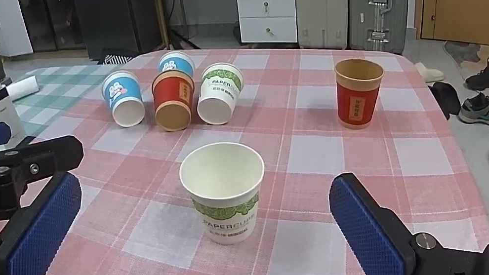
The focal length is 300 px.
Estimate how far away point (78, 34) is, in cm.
242.4
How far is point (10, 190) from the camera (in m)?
0.10
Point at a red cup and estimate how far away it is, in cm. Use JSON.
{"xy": [173, 86], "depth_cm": 48.6}
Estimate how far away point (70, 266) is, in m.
0.27
